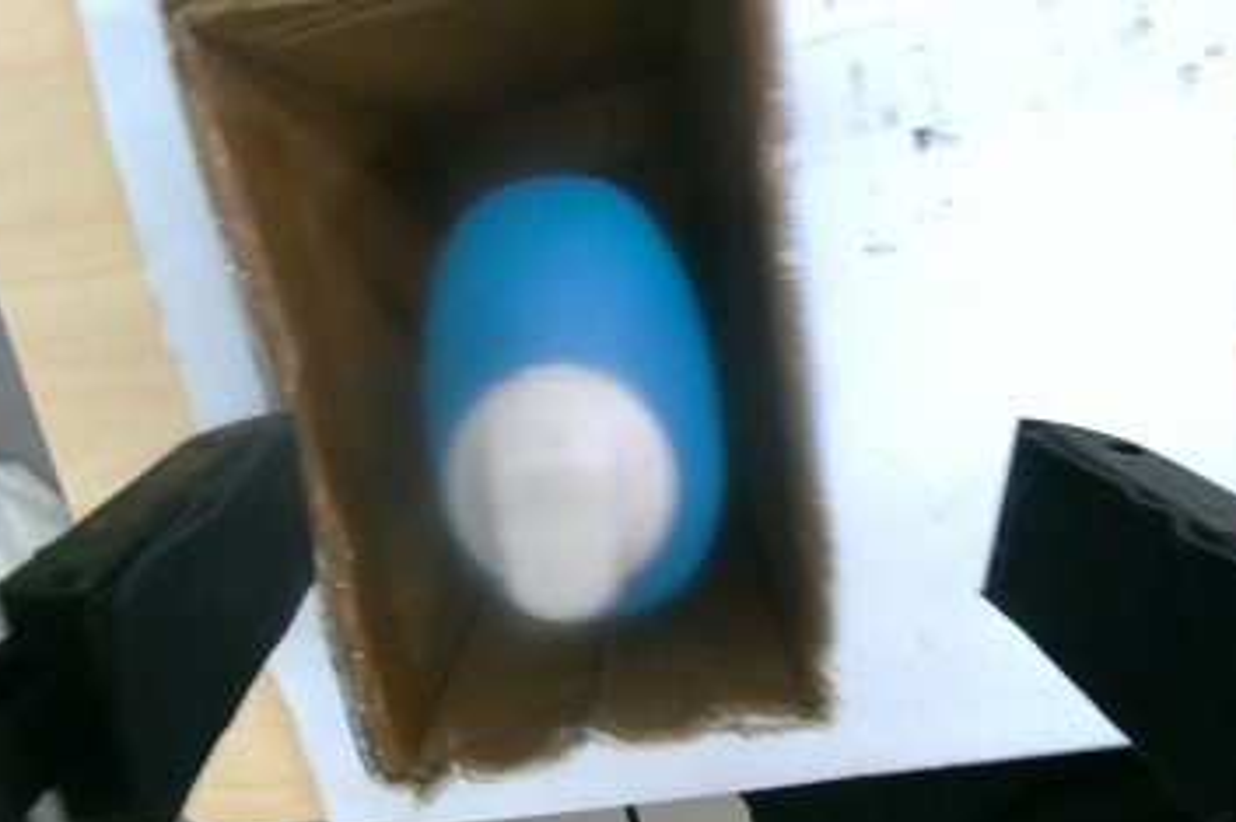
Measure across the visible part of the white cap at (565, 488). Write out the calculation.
True size ≈ 4.0 cm
Edge pixels: (480, 402), (643, 566)
Apparent size = √((643 − 480)² + (566 − 402)²) = 231 px
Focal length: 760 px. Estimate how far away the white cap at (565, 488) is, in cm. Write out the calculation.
Distance = focal length × true size ÷ apparent size = 760 × 4.0 ÷ 231 = 13.2 cm
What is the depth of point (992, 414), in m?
0.289
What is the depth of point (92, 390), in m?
0.336
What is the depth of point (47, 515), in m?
1.064
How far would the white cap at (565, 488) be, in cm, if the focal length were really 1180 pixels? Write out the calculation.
Distance = focal length × true size ÷ apparent size = 1180 × 4.0 ÷ 231 = 20.4 cm
